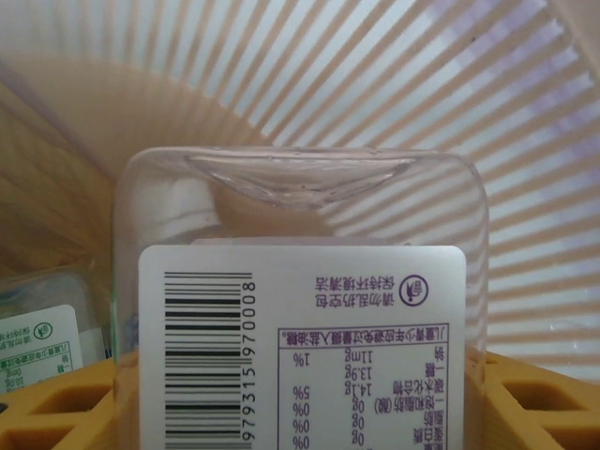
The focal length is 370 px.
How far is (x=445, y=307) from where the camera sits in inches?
2.41

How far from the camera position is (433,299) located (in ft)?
0.200

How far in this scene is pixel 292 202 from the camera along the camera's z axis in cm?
6.5

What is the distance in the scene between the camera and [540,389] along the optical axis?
0.231 ft

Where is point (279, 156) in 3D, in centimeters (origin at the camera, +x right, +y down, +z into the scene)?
(-0.3, -1.2, 6.5)

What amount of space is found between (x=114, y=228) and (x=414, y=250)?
0.050 metres

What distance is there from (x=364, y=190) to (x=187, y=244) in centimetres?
3.1

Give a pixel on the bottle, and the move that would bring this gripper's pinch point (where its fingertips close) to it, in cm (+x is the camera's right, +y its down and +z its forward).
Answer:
(300, 216), offset (-0.1, -3.6, -2.9)

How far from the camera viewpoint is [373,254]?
0.199 feet

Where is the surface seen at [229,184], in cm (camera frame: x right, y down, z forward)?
(-1.2, -0.7, 6.5)

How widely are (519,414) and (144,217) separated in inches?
2.74

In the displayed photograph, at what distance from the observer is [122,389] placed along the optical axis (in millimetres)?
59

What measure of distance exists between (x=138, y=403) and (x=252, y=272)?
0.027m

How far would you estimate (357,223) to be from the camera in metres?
0.065

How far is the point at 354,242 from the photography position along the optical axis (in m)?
0.062
